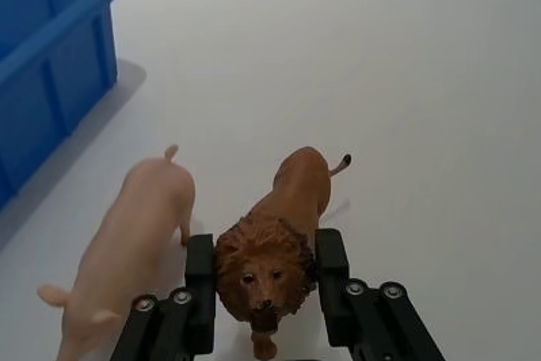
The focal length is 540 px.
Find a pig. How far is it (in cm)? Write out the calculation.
Position in the image: (121, 259)
Opposite edges: (63, 329), (186, 169)
Span in pixels = sqrt((186 - 63)**2 + (329 - 169)**2) = 202 px
Physical span ~ 7.8 cm
Distance from the camera = focal length * physical span / span in pixels = 540 * 7.8 / 202 = 20.9 cm
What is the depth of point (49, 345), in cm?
21.6
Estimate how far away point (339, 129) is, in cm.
32.0
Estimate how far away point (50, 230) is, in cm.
25.7
